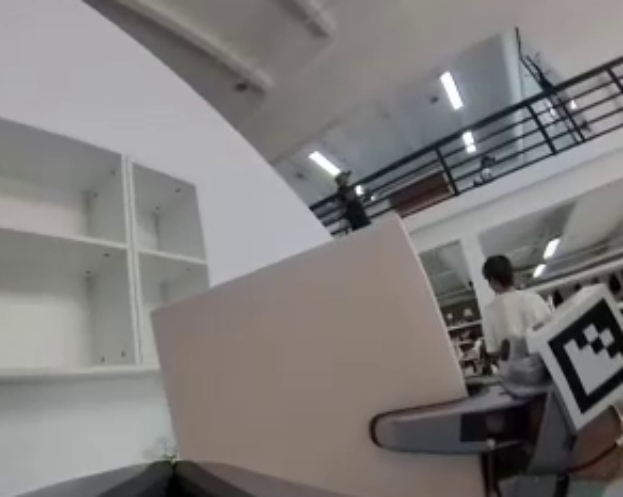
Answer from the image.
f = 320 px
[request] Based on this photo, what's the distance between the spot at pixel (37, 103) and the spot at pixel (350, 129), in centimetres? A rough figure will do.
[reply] 585 cm
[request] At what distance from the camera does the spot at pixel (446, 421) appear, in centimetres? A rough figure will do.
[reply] 20 cm
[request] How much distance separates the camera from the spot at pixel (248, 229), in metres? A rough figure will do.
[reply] 1.68 m
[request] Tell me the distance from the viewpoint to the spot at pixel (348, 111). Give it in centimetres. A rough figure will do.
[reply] 553 cm
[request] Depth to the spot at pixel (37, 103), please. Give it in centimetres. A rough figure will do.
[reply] 84 cm
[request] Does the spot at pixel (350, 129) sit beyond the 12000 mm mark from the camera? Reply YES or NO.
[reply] NO
